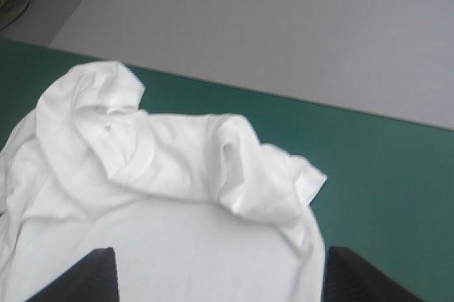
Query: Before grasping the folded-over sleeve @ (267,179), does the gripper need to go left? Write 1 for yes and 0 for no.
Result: 0
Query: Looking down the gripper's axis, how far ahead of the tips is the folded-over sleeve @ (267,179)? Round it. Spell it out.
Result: Thirty-one centimetres
